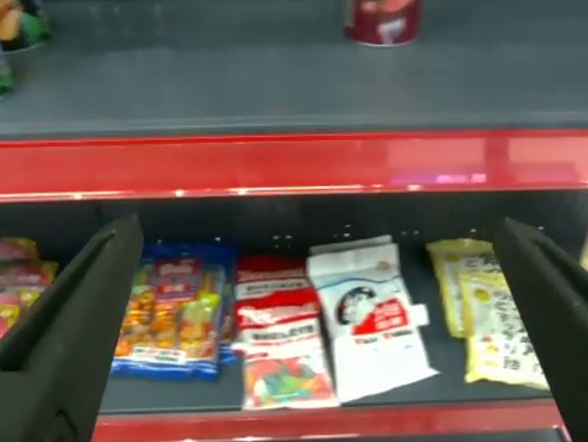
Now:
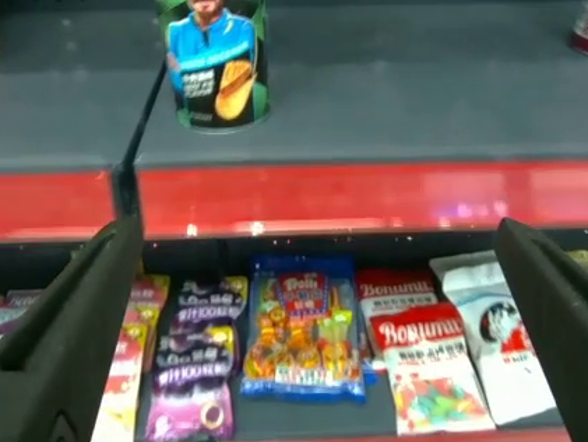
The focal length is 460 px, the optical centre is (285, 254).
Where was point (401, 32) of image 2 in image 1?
[198, 22]
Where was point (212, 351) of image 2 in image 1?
hidden
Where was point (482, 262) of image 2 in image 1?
[354, 248]
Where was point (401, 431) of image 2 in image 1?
[245, 408]
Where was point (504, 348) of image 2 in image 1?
[358, 331]
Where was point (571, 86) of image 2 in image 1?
[310, 67]
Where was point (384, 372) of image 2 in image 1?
[240, 352]
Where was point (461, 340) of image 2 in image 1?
[312, 322]
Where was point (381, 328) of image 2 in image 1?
[241, 310]
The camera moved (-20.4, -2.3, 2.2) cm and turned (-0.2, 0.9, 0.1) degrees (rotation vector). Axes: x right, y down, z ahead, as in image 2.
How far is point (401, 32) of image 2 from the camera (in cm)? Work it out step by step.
In image 1: (198, 22)
Lens distortion: small
With the camera's turn undone = (198, 22) rotated by (0.2, -0.9, -0.1) degrees = (190, 19)
Parallax in x = 190 - 401 = -211 px
Pixels from centre = 190 - 285 = -95 px
Depth = (focal length * move right - pixels from centre * move ahead) / parallax = (460 * (-20.4) - (-95) * 2.2) / (-211) = (-9384 - (-209)) / (-211) = -9175 / (-211) = 43.5 cm
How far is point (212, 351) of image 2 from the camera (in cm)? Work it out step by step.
In image 1: hidden, so can't triangulate
Depth by eye ≈ 63.4 cm
